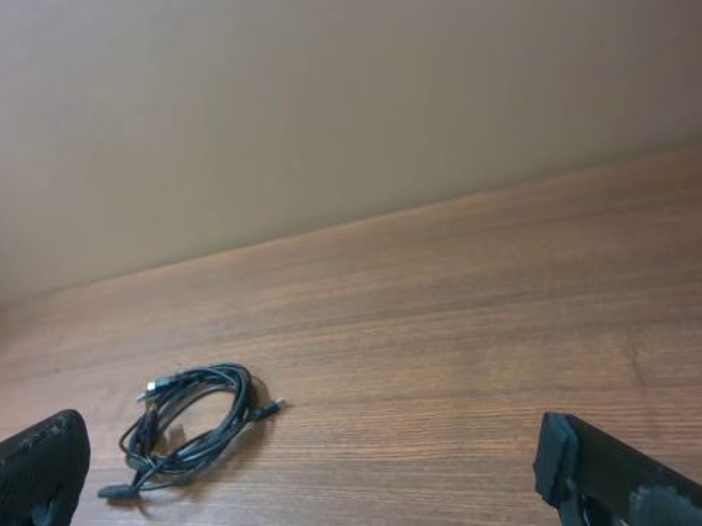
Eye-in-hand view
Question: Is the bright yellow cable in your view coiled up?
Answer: It is coiled up, but the cable is dark, not bright yellow.

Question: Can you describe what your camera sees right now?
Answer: A coiled dark cable lies on a brown wood-grain surface in front of a plain pale wall, with my two dark gripper fingers showing at the lower corners.

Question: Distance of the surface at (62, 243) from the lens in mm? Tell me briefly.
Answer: The camera is separated from the surface at (62, 243) by 788 mm.

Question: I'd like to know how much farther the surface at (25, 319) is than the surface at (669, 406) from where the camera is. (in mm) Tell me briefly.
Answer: The range offset of the surface at (25, 319) beyond the surface at (669, 406) is 489 mm.

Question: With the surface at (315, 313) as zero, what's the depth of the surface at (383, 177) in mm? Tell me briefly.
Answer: In this image, the surface at (383, 177) is behind the surface at (315, 313) by roughly 140 mm.

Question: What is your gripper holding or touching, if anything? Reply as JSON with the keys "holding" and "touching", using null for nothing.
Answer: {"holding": null, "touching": null}

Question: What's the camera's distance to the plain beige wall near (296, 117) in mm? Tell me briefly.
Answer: The plain beige wall near (296, 117) lies at roughly 607 mm from the camera.

